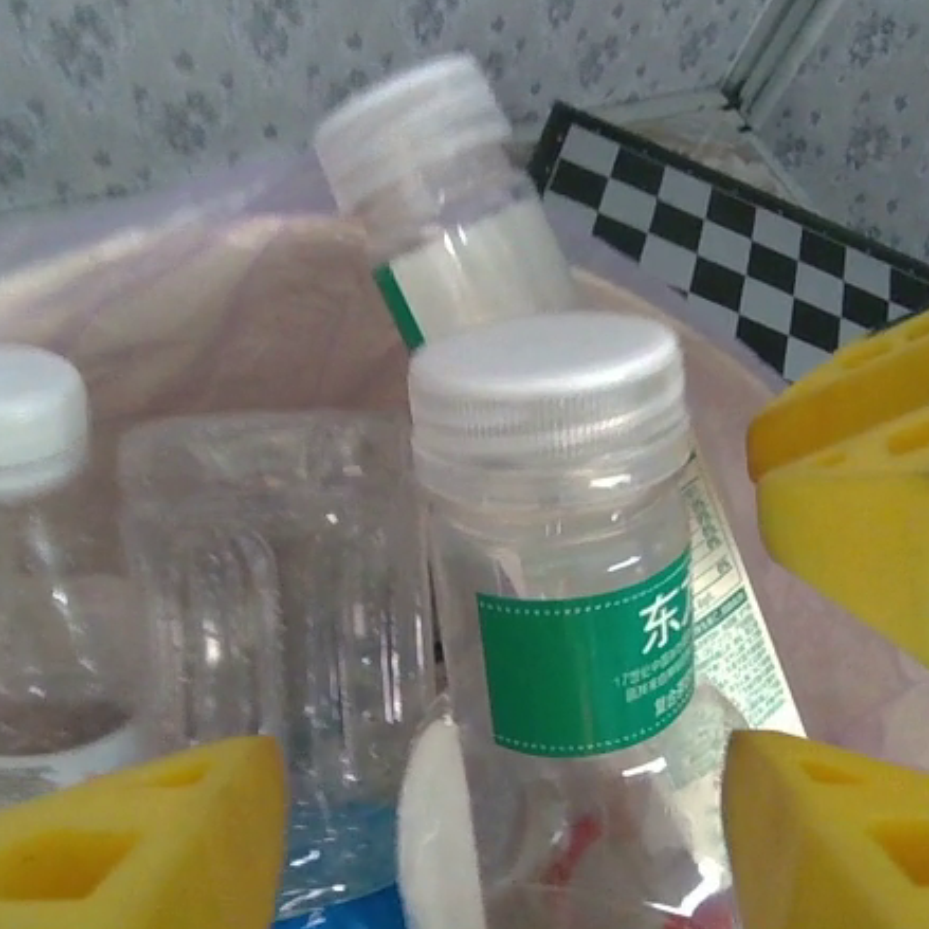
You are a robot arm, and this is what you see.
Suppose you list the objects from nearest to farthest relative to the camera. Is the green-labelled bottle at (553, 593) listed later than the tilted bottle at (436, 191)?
no
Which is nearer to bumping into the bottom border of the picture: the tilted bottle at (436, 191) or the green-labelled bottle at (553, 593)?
the green-labelled bottle
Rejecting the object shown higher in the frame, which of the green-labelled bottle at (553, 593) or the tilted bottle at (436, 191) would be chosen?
the green-labelled bottle
